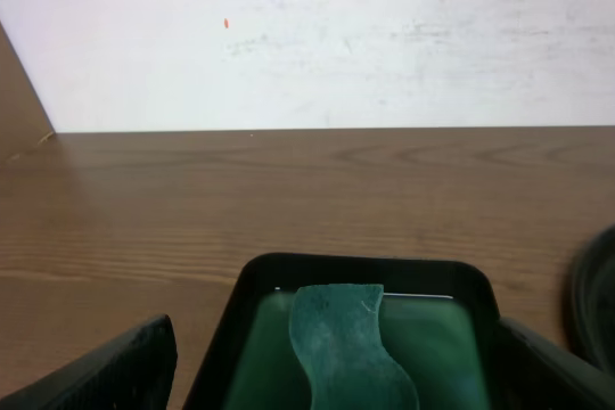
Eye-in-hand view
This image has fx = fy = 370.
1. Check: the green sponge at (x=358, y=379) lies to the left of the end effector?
no
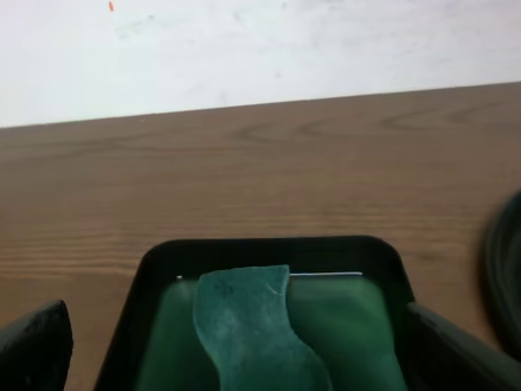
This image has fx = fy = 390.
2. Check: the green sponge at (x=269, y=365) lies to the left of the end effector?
no
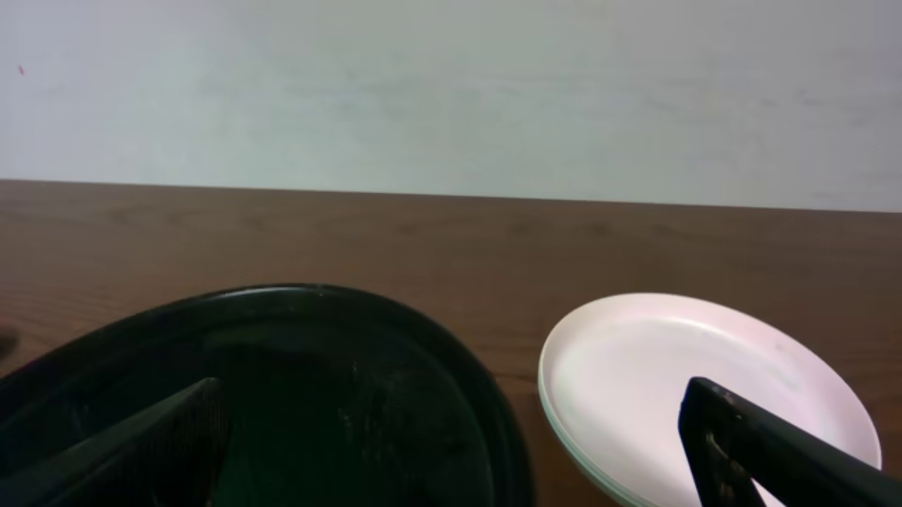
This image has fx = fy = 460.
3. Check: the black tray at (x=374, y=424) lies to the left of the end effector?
yes
